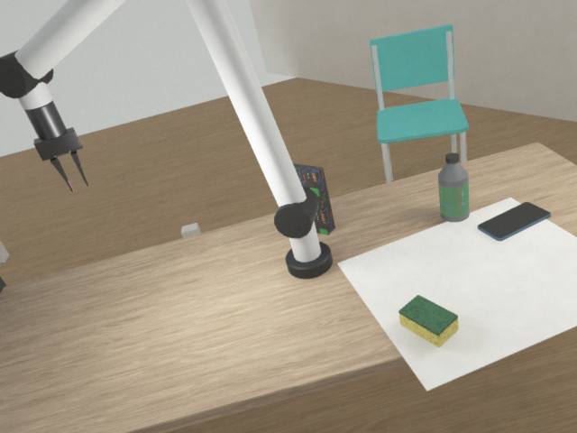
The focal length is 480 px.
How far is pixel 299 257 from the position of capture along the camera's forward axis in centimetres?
108.8

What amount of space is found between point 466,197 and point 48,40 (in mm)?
945

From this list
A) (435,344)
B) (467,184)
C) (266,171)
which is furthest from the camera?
(467,184)

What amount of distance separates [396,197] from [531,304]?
1.624 feet

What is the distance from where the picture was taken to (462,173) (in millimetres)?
1087

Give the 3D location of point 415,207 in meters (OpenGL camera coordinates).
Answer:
(0.329, 0.025, -1.241)

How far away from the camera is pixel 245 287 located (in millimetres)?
1117

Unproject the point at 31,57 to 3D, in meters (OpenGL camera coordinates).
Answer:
(-0.509, 0.315, -0.945)

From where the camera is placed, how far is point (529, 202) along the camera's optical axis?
1.132m

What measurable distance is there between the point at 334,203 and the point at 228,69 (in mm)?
579

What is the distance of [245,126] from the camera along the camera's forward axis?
935 mm

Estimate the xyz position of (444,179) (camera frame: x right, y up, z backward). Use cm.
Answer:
(35.8, 8.4, -109.8)

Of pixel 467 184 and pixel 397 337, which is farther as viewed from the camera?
pixel 467 184

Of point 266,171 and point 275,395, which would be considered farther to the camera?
point 266,171

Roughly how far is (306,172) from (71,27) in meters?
0.571

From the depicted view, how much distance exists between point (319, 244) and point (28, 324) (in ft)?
2.457

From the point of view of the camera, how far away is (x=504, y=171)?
4.223 feet

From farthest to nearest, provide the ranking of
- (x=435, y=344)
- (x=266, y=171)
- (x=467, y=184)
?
(x=467, y=184)
(x=266, y=171)
(x=435, y=344)

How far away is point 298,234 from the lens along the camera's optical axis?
3.384 feet

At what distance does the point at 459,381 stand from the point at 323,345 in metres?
0.984

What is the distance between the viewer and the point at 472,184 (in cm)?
126.9

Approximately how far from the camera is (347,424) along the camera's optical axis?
5.344 feet
